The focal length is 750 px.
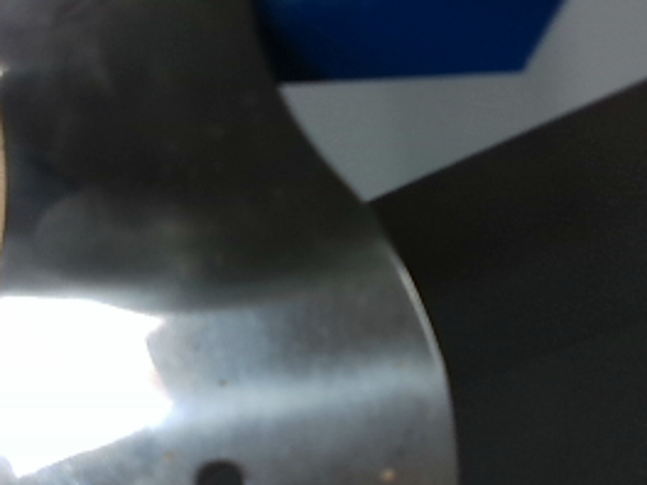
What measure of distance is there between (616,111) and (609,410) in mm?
161

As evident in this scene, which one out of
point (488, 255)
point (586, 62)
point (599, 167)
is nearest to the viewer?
point (586, 62)

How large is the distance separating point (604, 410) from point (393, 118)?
187mm

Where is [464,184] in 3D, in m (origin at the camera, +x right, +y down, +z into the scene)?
(0.043, -0.017, 0.227)

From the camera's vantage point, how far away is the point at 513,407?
0.32 metres

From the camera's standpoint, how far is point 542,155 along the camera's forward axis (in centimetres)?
22.4

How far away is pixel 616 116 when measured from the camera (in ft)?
0.71

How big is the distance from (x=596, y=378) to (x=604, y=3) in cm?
17.4

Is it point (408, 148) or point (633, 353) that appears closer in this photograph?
point (408, 148)

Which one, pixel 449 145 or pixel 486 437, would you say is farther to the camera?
pixel 486 437

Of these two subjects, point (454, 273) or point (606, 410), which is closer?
point (454, 273)

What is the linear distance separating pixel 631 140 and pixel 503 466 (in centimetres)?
17.6

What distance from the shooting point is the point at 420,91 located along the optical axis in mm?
207

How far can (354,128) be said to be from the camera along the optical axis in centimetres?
21.2

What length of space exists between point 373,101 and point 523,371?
154mm

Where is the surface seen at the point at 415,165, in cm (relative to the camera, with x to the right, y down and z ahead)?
(2.7, -2.3, 22.1)

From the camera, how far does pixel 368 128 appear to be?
0.21 m

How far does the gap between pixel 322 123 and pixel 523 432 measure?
189 mm

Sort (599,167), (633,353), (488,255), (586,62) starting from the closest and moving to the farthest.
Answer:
(586,62), (599,167), (488,255), (633,353)

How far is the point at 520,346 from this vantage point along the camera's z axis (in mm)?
302

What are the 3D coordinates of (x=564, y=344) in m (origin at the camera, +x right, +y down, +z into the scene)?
(0.098, 0.041, 0.304)

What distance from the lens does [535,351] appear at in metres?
0.30

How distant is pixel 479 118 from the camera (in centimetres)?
21.3
